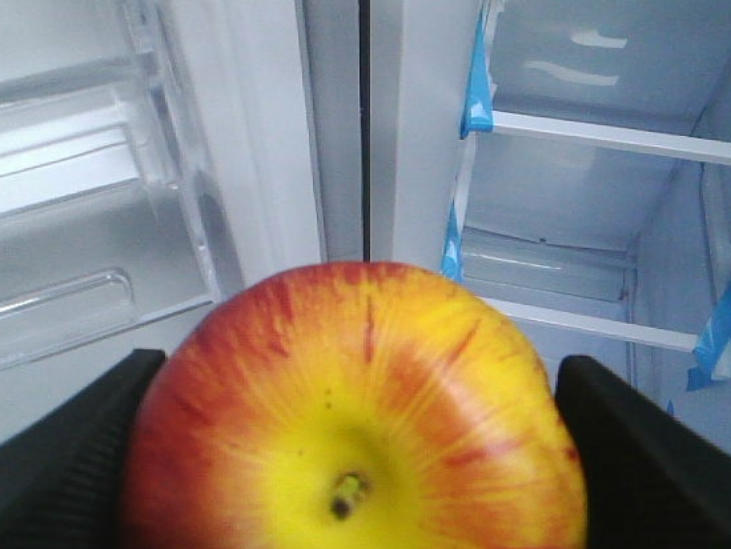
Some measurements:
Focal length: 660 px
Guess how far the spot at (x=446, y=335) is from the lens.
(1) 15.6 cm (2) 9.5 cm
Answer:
2
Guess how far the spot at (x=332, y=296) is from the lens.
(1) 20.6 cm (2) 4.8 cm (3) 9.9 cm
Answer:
3
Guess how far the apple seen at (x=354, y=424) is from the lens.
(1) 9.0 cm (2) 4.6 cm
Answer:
1
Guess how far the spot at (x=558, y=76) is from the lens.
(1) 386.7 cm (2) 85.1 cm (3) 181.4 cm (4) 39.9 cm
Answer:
2
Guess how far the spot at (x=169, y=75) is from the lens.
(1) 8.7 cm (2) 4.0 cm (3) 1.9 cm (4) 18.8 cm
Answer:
4
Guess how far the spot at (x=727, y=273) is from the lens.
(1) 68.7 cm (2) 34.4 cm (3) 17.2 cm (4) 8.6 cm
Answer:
1
